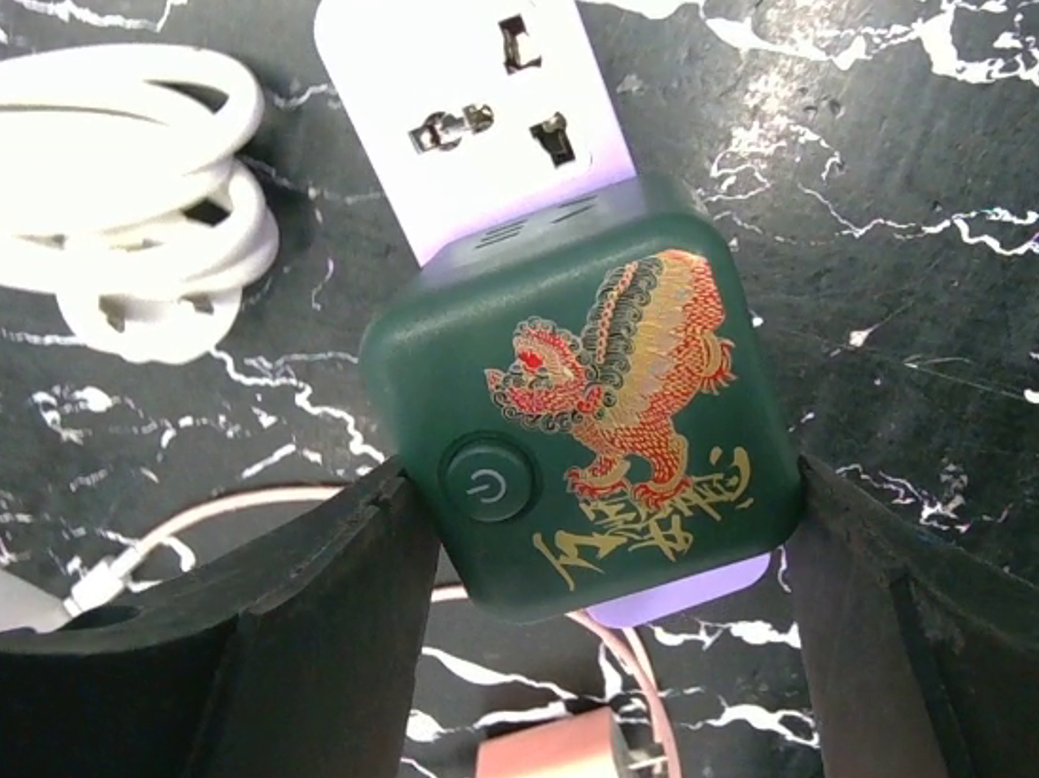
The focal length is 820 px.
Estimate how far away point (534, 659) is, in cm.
24.7
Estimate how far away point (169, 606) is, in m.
0.077
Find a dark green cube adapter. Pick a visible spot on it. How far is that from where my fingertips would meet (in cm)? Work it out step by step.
Where the fingertips would meet: at (611, 468), depth ~ 14.9 cm
Dark green cube adapter: at (564, 371), depth ~ 11.6 cm
Forward = object depth - fingertip depth = 11.6 - 14.9 = -3.3 cm
Right of the fingertips ~ -0.6 cm
Down from the fingertips ~ -1.8 cm
Straight-line distance = sqrt(forward**2 + right**2 + down**2) = sqrt((-3.3)**2 + (-0.6)**2 + (-1.8)**2) = 3.8 cm
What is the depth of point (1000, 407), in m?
0.227
